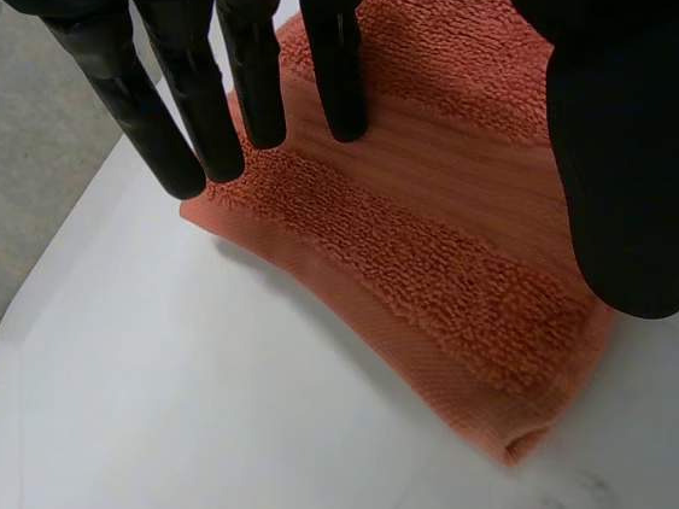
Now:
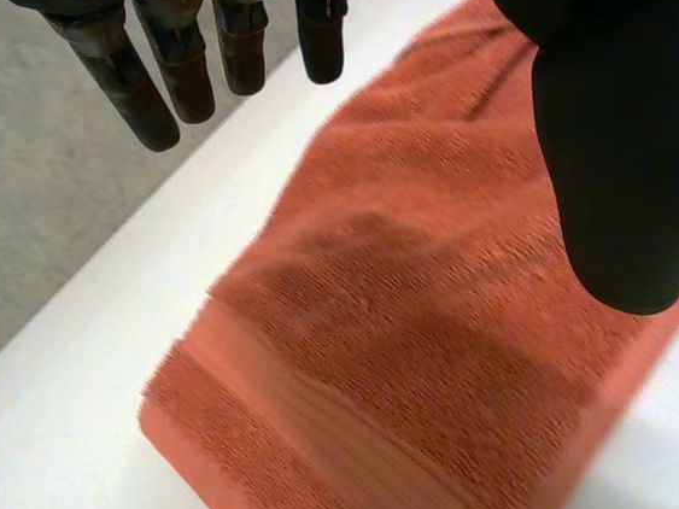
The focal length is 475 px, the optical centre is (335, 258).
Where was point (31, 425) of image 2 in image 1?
[86, 290]
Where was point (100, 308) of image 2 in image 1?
[136, 172]
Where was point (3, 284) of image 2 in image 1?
[38, 169]
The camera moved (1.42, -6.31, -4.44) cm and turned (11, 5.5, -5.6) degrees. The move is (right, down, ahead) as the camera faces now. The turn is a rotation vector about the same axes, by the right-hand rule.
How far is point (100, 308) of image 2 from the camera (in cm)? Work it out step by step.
In image 1: (136, 172)
Lens distortion: small
Without the rotation = (136, 172) rotated by (-11, -5.5, 5.6) degrees = (90, 241)
Parallax in y = 241 - 308 = -67 px
Pixels from centre = 241 - 258 = -17 px
Depth = (focal length * move down - pixels from centre * move ahead) / parallax = (475 * (-6.31) - (-17) * (-4.44)) / (-67) = (-2997.25 - 75.48) / (-67) = -3072.73 / (-67) = 45.9 cm
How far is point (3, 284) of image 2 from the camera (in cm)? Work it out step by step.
In image 1: (38, 169)
Lens distortion: small
Without the rotation = (38, 169) rotated by (-11, -5.5, 5.6) degrees = (-15, 226)
Parallax in y = 226 - 284 = -58 px
Pixels from centre = 226 - 258 = -32 px
Depth = (focal length * move down - pixels from centre * move ahead) / parallax = (475 * (-6.31) - (-32) * (-4.44)) / (-58) = (-2997.25 - 142.08) / (-58) = -3139.33 / (-58) = 54.1 cm
